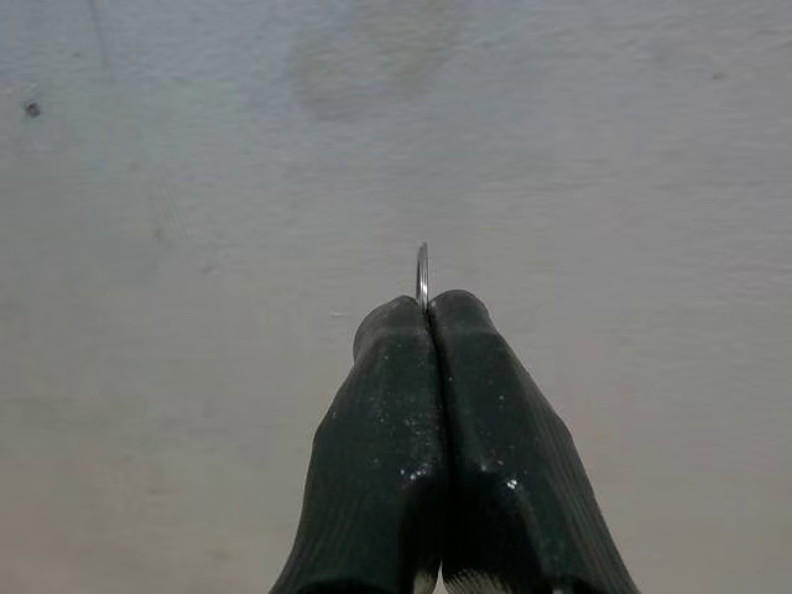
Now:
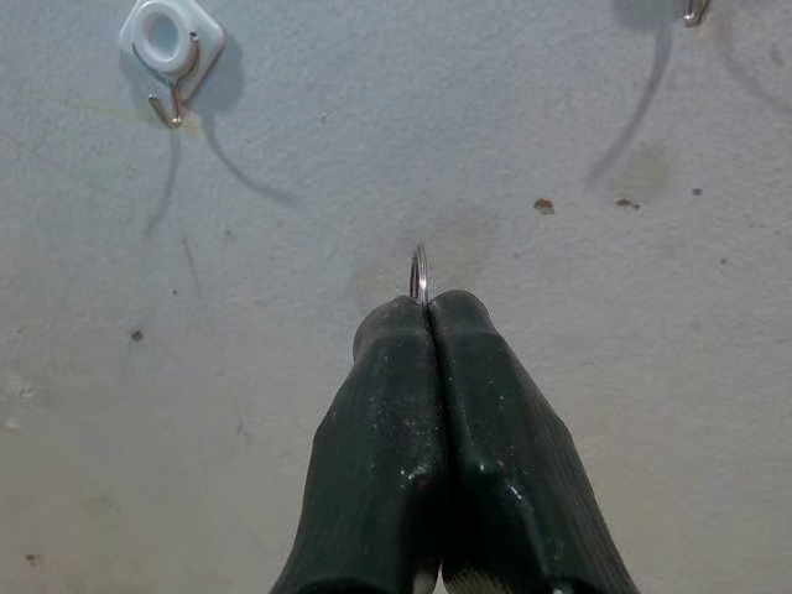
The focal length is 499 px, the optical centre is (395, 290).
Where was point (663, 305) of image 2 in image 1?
[658, 134]
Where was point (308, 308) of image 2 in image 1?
[271, 107]
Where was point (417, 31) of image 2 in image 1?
out of view
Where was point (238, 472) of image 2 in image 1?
[191, 289]
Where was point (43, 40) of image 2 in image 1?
out of view
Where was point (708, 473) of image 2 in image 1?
[666, 327]
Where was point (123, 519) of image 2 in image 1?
[76, 331]
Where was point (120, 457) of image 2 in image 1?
[71, 265]
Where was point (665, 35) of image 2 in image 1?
out of view
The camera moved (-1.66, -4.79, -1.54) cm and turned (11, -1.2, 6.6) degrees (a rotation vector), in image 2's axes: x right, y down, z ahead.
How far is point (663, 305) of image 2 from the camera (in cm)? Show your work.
Match in image 1: (658, 134)
Lens distortion: small
Corrected for the turn = (658, 134) rotated by (-11, 1.2, -6.6) degrees = (645, 205)
Shift in y = 205 - 305 = -100 px
Pixels from centre = 205 - 290 = -85 px
Depth = (focal length × move down - pixels from centre × move ahead) / shift = (499 × (-4.79) - (-85) × (-1.54)) / (-100) = (-2390.21 - 130.9) / (-100) = -2521.11 / (-100) = 25.2 cm
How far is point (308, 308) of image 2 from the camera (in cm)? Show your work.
Match in image 1: (271, 107)
Lens distortion: small
Corrected for the turn = (271, 107) rotated by (-11, 1.2, -6.6) degrees = (274, 224)
Shift in y = 224 - 308 = -84 px
Pixels from centre = 224 - 290 = -66 px
Depth = (focal length × move down - pixels from centre × move ahead) / shift = (499 × (-4.79) - (-66) × (-1.54)) / (-84) = (-2390.21 - 101.64) / (-84) = -2491.85 / (-84) = 29.7 cm
